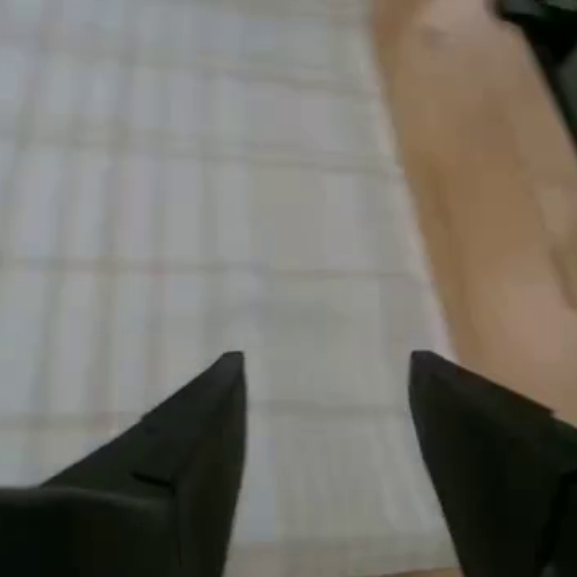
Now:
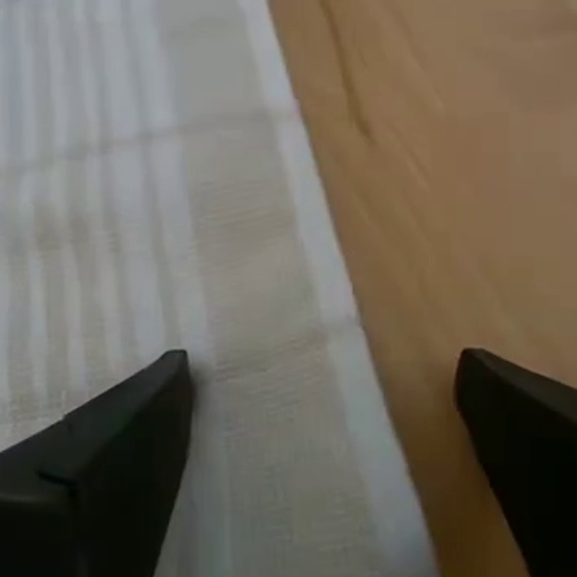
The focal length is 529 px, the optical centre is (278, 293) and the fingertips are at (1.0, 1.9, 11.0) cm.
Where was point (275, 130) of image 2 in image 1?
[419, 291]
